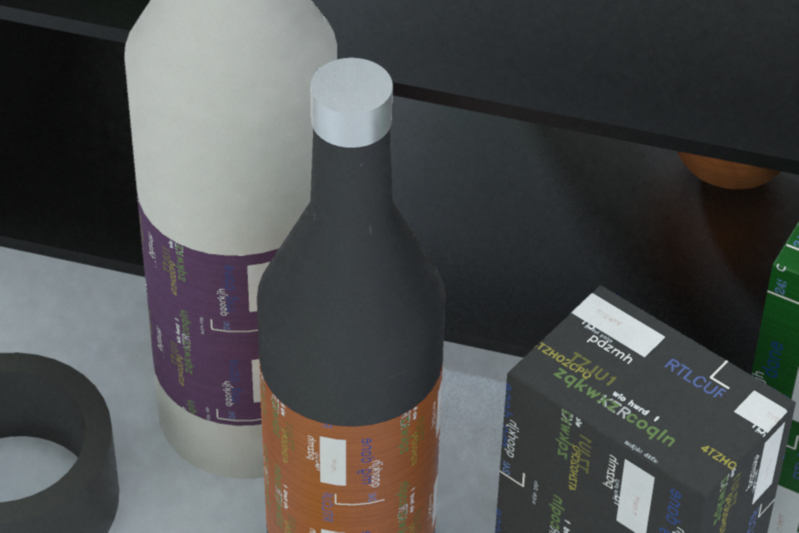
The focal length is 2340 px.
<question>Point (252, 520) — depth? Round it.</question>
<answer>Roughly 1.09 m.</answer>
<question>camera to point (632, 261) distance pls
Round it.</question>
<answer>Roughly 1.20 m.</answer>
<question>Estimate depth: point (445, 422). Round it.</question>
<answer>Roughly 1.14 m.</answer>
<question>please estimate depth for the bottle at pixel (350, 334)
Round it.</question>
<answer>Roughly 0.91 m.</answer>
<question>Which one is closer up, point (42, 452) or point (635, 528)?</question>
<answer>Point (635, 528).</answer>
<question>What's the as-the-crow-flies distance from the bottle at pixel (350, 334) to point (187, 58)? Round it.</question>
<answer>Roughly 0.13 m.</answer>
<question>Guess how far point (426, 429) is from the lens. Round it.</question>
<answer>Roughly 0.97 m.</answer>
